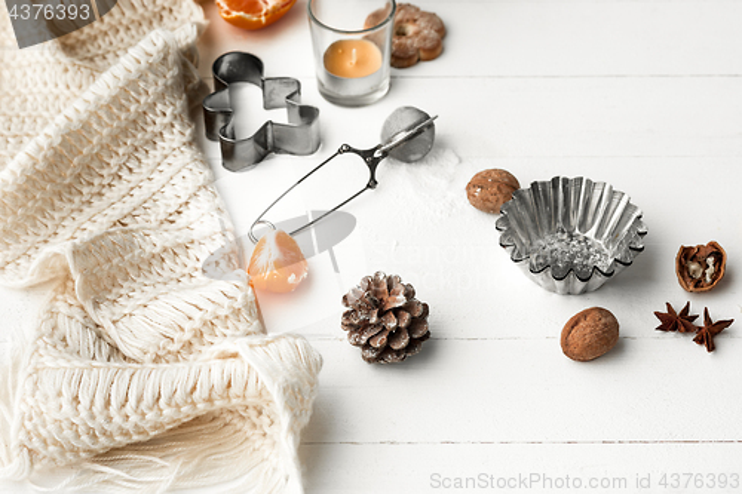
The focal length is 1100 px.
- Camera-to-pine cone range (millimetres)? A rough figure will do. Say it as you would aloud.
- Five hundred eighty-two millimetres.
- Looking at the picture, what's the actual width of the metal baking tin at (572,233) (millimetres)? A rough figure will do. Say it as you would aloud.
- Eighty-five millimetres.
- Looking at the metal cookie cutter at (270,129), how wide is it (millimetres)? A rough figure will do. Say it as you would aloud.
- Sixty-five millimetres.
- How much jaw opening does the pine cone require (millimetres)? A rough figure will do. Say it as you would aloud.
- Forty-seven millimetres.
- Measure longest side of the small orange candle at (352,58). In millimetres, please. A rough figure will do. Say it as you would aloud.
- Thirty-six millimetres.
